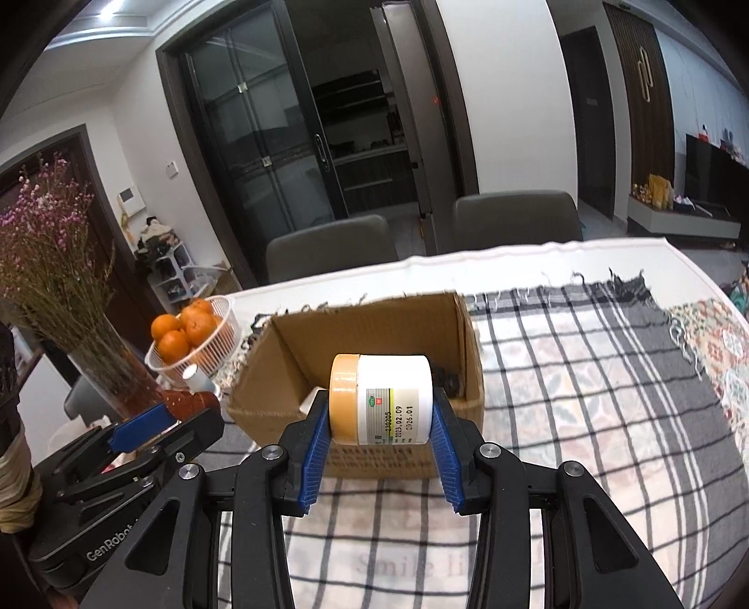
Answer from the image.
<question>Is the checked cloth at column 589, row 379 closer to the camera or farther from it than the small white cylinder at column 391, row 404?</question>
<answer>Farther.</answer>
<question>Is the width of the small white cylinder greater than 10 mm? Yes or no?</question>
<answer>Yes.</answer>
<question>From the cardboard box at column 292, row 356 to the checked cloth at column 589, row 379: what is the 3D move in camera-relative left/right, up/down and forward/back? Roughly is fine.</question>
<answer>Right: 411 mm, down: 34 mm, back: 60 mm.</answer>
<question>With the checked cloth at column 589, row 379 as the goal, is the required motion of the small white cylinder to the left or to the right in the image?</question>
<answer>Right.</answer>
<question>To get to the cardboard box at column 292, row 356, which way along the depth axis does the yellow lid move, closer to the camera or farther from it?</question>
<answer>Farther.</answer>
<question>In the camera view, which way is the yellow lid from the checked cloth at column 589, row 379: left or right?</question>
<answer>Left.</answer>
